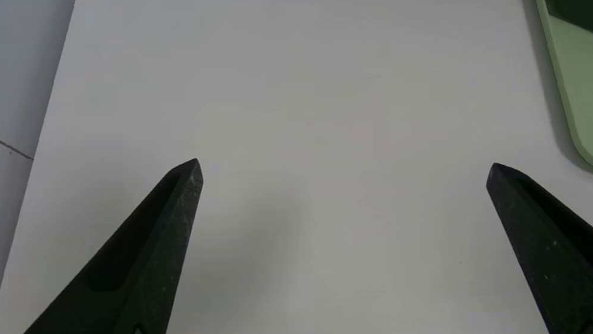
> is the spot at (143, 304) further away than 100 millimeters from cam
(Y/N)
N.
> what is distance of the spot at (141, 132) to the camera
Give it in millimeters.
Approximately 316 millimeters.
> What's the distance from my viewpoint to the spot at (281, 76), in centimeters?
Approximately 32.9 centimeters.
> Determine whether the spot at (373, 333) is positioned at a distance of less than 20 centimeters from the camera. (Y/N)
N.
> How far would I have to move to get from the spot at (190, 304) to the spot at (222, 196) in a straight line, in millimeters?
Approximately 80 millimeters.
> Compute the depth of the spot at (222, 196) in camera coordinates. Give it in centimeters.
Approximately 29.1 centimeters.
